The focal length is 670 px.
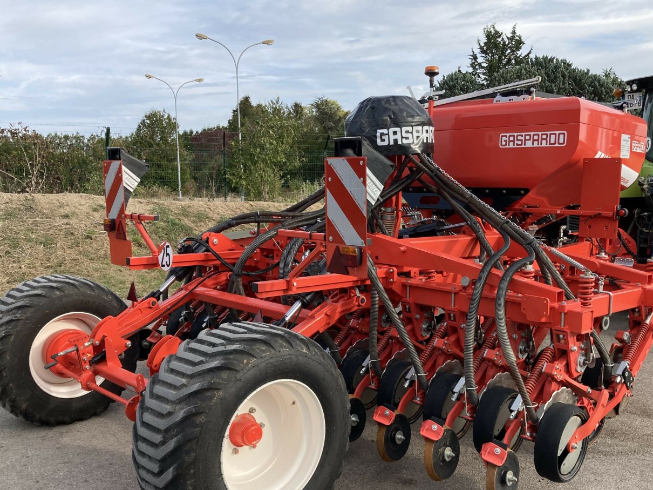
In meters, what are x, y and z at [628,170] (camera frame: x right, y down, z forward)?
(2.02, -0.49, 4.38)

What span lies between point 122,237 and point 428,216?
7.57 ft

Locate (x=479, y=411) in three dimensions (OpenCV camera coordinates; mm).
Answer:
(708, 769, 3025)

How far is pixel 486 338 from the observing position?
11.3ft

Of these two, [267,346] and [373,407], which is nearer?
[267,346]

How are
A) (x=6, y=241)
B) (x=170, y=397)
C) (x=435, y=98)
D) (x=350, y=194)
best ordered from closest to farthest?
(x=170, y=397)
(x=350, y=194)
(x=435, y=98)
(x=6, y=241)

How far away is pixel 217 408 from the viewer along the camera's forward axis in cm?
239

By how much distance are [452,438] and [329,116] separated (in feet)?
127

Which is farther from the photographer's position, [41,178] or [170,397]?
[41,178]

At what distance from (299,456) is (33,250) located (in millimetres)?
7528

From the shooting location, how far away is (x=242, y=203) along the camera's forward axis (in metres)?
12.7

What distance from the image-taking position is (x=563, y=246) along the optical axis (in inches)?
174

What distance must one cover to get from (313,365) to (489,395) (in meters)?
0.92

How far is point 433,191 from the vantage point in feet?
12.9

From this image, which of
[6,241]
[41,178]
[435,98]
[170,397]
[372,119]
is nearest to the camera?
[170,397]

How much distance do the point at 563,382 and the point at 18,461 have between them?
2.78 meters

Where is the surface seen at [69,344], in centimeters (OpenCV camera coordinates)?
(-142, 55, 375)

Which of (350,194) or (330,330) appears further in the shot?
(330,330)

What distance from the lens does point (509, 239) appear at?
3.38m

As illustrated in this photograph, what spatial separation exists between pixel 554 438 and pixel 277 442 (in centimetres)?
120

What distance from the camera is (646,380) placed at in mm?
4635

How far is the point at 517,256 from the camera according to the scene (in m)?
3.98

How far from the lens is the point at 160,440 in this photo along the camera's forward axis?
234cm
